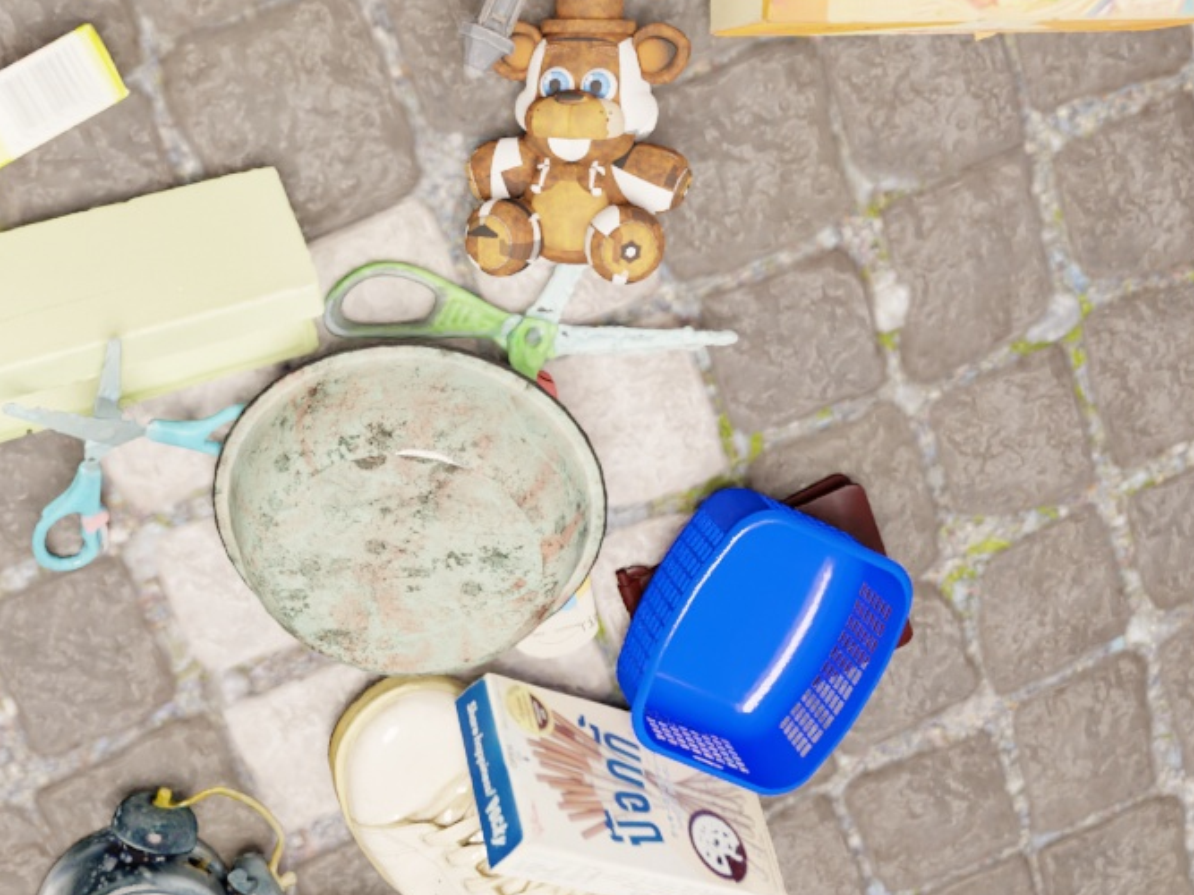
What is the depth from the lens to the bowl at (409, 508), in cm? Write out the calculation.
Edges: (213, 508), (606, 508)
Physical size across the line of sight ≈ 15.4 cm
Apparent size = 606 − 213 = 393 px
Focal length ≈ 1640 px
Distance = focal length × physical size / apparent size = 1640 × 15.4 / 393 = 64.3 cm
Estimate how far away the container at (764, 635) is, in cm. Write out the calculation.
Edges: (764, 496), (764, 796)
Physical size across the line of sight ≈ 12.7 cm
Apparent size = 796 − 496 = 300 px
Distance = focal length × physical size / apparent size = 1640 × 12.7 / 300 = 69.4 cm
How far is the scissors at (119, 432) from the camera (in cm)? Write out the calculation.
Edges: (48, 570), (241, 404)
Physical size across the line of sight ≈ 9.7 cm
Apparent size = √((241 − 48)² + (570 − 404)²) = 255 px
Distance = focal length × physical size / apparent size = 1640 × 9.7 / 255 = 62.4 cm
